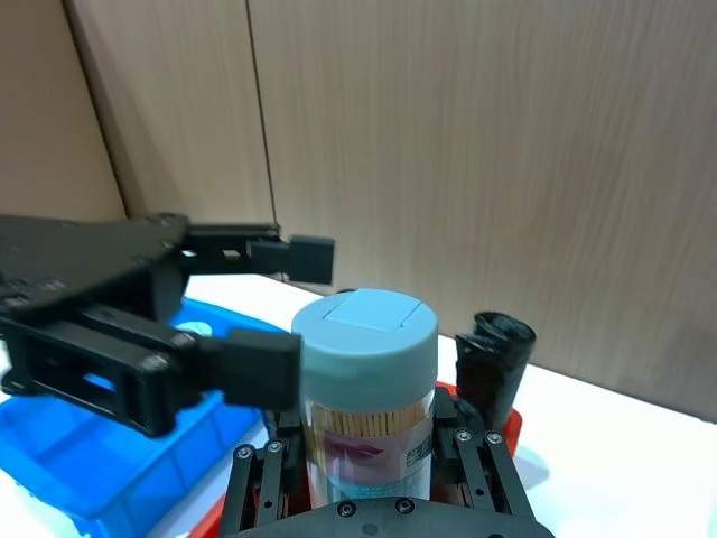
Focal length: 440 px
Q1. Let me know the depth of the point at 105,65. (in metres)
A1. 0.742 m.

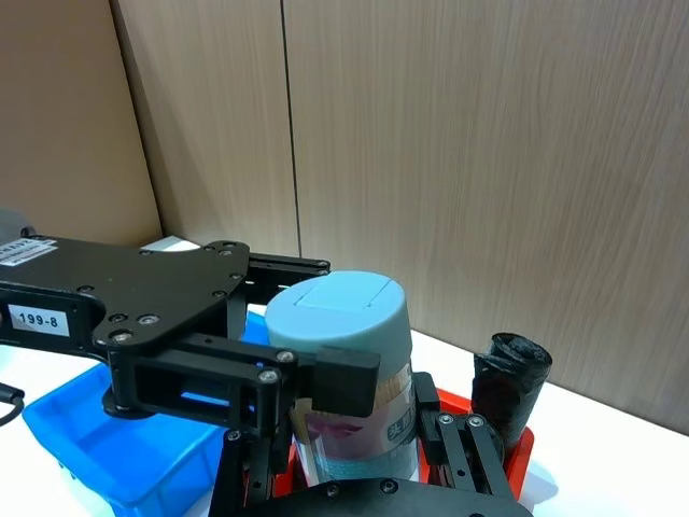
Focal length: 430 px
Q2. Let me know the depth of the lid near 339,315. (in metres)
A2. 0.131 m.

